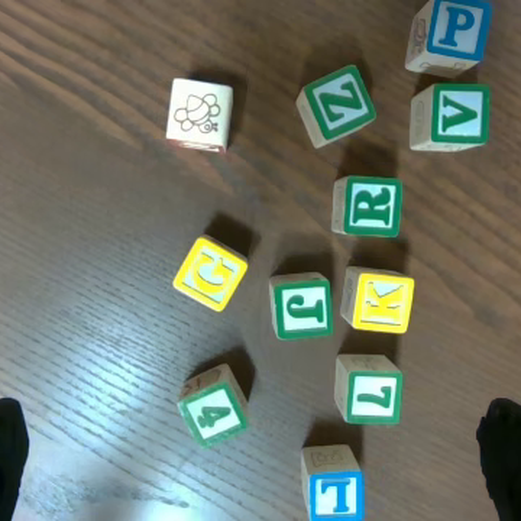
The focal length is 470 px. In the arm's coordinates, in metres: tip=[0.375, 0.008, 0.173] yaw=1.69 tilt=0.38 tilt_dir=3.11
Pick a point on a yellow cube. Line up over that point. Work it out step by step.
Yellow cube: at (212, 272)
Where the gripper would land: (231, 302)
Gap right in the picture ≈ -0.010 m
Gap up in the picture ≈ 0.016 m
Picture right, in the arm's axes = (cos(yaw), sin(yaw)) = (cos(1.69), sin(1.69)) = (-0.119, 0.993)
Picture up, in the arm's axes = (-sin(yaw), cos(yaw)) = (-0.993, -0.119)
Move = gap right × picture right + gap up × picture up = -0.010 × (-0.119, 0.993) + 0.016 × (-0.993, -0.119) = (-0.015, -0.012) m
Goal = tip + move = (0.375, 0.008) + (-0.015, -0.012) = (0.360, -0.004) m
Distance to move = √((-0.015)² + (-0.012)²) = 0.019 m
Lined up to begin with (within 0.02 m)? 0.019 < 0.02, so yes
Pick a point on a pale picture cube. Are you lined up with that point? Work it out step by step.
Pale picture cube: at (203, 100)
Where the gripper would land: (231, 302)
Gap right in the picture ≈ -0.015 m
Gap up in the picture ≈ 0.103 m
Picture right, in the arm's axes = (cos(yaw), sin(yaw)) = (cos(1.69), sin(1.69)) = (-0.119, 0.993)
Picture up, in the arm's axes = (-sin(yaw), cos(yaw)) = (-0.993, -0.119)
Move = gap right × picture right + gap up × picture up = -0.015 × (-0.119, 0.993) + 0.103 × (-0.993, -0.119) = (-0.100, -0.027) m
Goal = tip + move = (0.375, 0.008) + (-0.100, -0.027) = (0.275, -0.019) m
Distance to move = √((-0.100)² + (-0.027)²) = 0.104 m
Lined up (within 0.02 m)? 0.104 ≥ 0.02, so no
